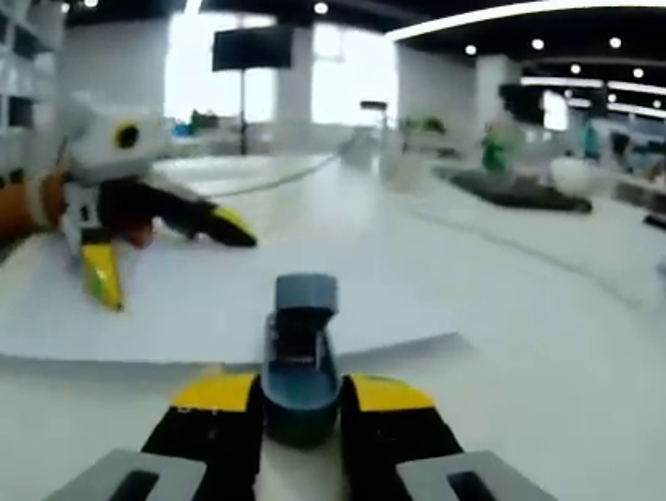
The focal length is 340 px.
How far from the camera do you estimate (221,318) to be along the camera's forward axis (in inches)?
7.30

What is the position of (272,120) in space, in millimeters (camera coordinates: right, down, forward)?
(-794, -1754, 4309)

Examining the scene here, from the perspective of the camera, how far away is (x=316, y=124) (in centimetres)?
456.4

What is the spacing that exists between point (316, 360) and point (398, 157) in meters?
0.55

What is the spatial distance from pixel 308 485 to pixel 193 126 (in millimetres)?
3476

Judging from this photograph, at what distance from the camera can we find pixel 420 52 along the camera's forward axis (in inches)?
193.69

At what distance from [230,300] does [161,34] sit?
473.7 cm

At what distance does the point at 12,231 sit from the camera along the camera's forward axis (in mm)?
256

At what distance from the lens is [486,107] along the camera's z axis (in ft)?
16.87

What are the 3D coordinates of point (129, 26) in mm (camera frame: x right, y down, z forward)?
(-2581, -2869, 3112)

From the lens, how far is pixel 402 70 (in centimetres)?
490.8

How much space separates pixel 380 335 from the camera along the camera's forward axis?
180mm

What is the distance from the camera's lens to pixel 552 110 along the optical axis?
15.179 feet

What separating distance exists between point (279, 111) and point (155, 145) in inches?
175.88

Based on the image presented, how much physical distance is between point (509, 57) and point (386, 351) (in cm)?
636.6

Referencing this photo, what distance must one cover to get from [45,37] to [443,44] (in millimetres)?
5885

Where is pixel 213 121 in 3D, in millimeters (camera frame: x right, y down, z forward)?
(-1193, -1291, 3105)

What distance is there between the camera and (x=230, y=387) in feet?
0.30

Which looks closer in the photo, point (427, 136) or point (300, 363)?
point (300, 363)

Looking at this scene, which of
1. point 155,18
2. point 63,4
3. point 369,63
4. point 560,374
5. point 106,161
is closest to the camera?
point 560,374

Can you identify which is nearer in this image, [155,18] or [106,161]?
[106,161]

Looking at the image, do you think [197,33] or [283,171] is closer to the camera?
[283,171]

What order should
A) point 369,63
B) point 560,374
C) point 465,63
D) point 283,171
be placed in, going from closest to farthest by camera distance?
1. point 560,374
2. point 283,171
3. point 369,63
4. point 465,63
